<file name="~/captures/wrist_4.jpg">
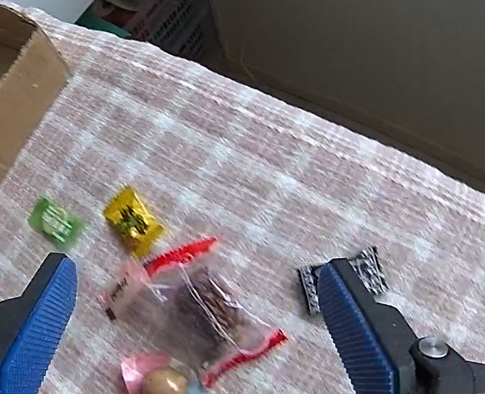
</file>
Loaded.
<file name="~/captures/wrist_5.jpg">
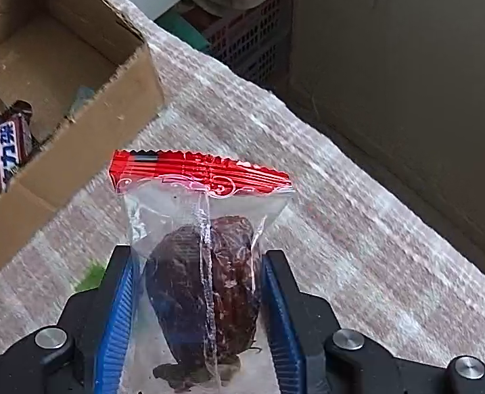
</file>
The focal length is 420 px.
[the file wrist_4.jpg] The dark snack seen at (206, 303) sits 22.7 cm from the camera.
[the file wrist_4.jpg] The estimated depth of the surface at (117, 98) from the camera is 30.5 cm.
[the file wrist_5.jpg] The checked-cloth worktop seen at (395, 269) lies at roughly 22.3 cm from the camera.
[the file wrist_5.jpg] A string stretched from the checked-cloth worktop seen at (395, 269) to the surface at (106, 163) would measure 18.3 cm.
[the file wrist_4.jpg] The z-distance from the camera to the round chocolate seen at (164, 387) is 22.2 cm.
